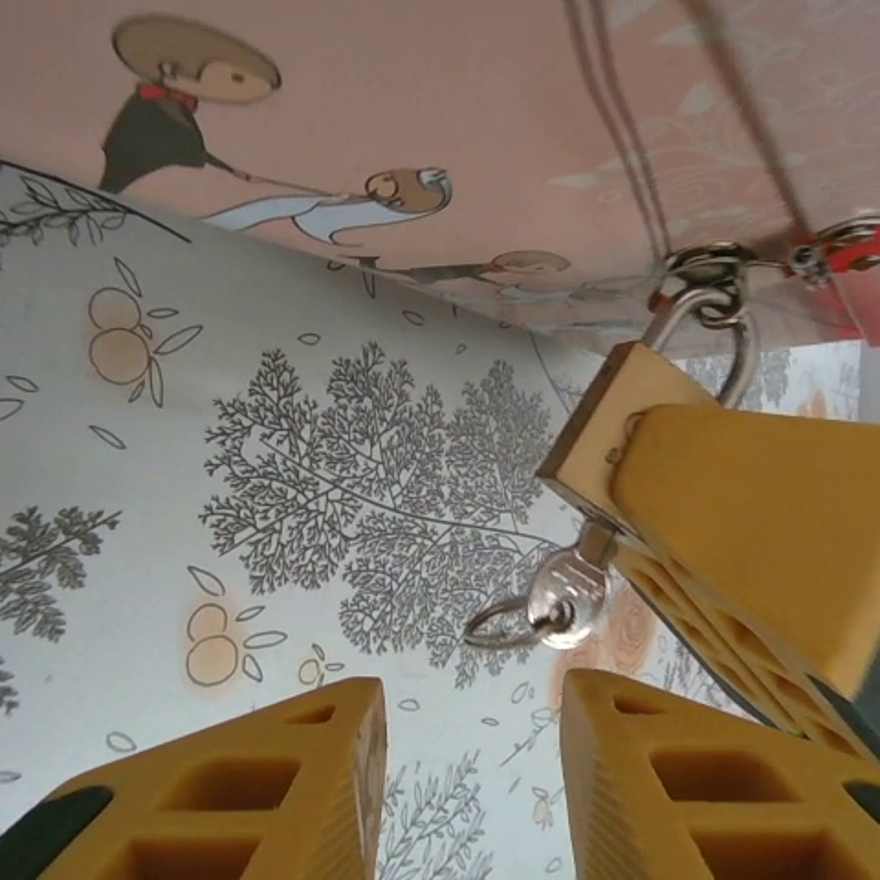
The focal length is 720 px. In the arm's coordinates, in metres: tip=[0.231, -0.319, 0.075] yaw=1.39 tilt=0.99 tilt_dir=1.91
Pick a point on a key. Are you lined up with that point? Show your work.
Key: pixel (569, 591)
Spot straight below the gripper: (191, 628)
Error right in the image ≈ 0.020 m
Error up in the image ≈ 0.011 m
Image right, in the arm's axes = (cos(yaw), sin(yaw)) = (cos(1.39), sin(1.39)) = (0.180, 0.984)
Image up, in the arm's axes = (-sin(yaw), cos(yaw)) = (-0.984, 0.180)
Move = error right * image right + error up * image up = 0.020 * (0.180, 0.984) + 0.011 * (-0.984, 0.180) = (-0.007, 0.022) m
New position = tip + move = (0.231, -0.319) + (-0.007, 0.022) = (0.224, -0.297) m
Length of the move = sqrt((-0.007)^2 + 0.022^2) = 0.023 m
Lined up (within 0.02 m)? 0.023 >= 0.02, so no
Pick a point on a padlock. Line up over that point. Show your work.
Padlock: pixel (600, 426)
Spot straight below the gripper: (191, 628)
Error right in the image ≈ 0.021 m
Error up in the image ≈ 0.036 m
Image right, in the arm's axes = (cos(yaw), sin(yaw)) = (cos(1.39), sin(1.39)) = (0.180, 0.984)
Image up, in the arm's axes = (-sin(yaw), cos(yaw)) = (-0.984, 0.180)
Move = error right * image right + error up * image up = 0.021 * (0.180, 0.984) + 0.036 * (-0.984, 0.180) = (-0.032, 0.027) m
New position = tip + move = (0.231, -0.319) + (-0.032, 0.027) = (0.199, -0.292) m
Length of the move = sqrt((-0.032)^2 + 0.027^2) = 0.042 m
Lined up before the move (within 0.02 m)? 0.042 >= 0.02, so no
